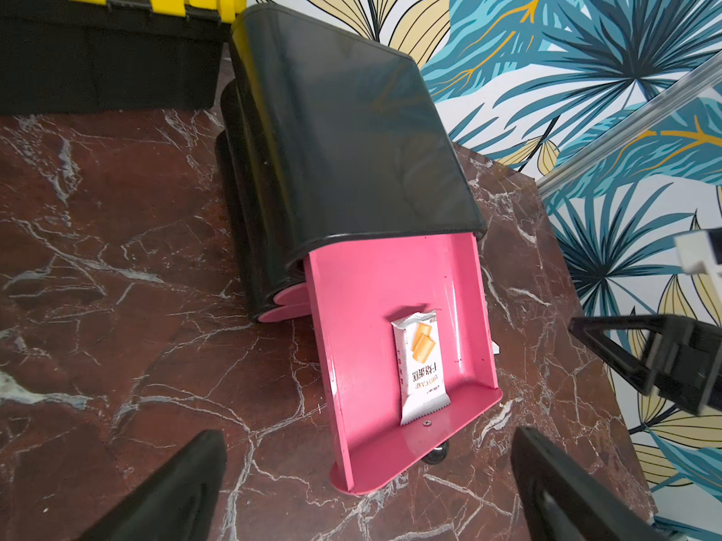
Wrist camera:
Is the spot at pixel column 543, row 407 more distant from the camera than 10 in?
yes
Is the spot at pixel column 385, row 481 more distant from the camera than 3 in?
yes
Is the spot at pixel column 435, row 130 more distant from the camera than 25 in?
no
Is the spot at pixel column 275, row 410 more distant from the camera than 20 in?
no
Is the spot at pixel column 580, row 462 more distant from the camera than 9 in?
yes
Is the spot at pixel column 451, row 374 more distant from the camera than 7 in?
yes
